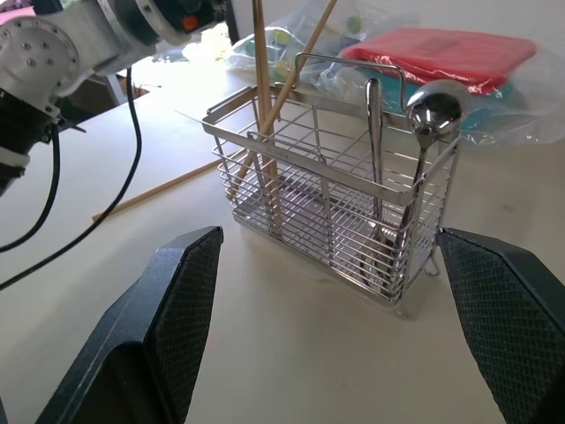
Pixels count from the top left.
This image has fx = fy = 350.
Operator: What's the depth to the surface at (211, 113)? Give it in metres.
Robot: 0.310
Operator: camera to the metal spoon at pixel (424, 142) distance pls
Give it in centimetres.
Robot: 25.1
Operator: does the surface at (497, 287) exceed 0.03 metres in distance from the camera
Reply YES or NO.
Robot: YES
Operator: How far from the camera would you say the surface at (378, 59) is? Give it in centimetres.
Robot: 52.0
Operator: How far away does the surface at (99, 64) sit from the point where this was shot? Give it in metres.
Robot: 0.299
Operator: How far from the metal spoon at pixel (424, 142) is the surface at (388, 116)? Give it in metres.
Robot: 0.037
